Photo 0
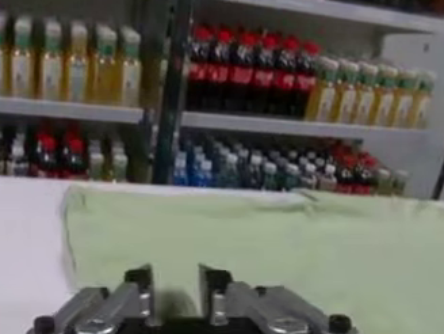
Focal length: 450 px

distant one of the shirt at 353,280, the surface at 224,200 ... the surface at 224,200
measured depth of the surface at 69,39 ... 1152 millimetres
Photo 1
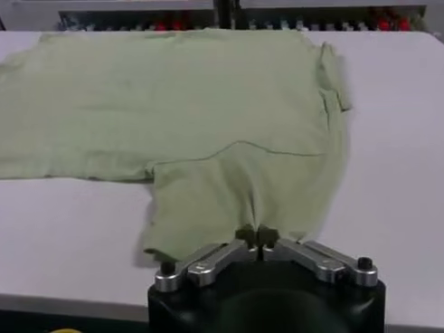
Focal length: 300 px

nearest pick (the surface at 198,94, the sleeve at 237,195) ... the sleeve at 237,195
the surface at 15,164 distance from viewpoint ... 331 millimetres
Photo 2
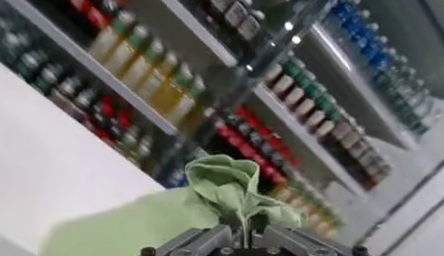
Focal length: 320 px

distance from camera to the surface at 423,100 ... 1557 millimetres
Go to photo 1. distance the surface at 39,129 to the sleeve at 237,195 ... 270 millimetres
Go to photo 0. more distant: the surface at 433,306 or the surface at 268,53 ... the surface at 268,53
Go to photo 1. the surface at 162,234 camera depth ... 248 millimetres
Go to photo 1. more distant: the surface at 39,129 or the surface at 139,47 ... the surface at 139,47
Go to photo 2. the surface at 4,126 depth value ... 365 millimetres
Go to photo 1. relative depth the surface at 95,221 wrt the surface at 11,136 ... -107 millimetres
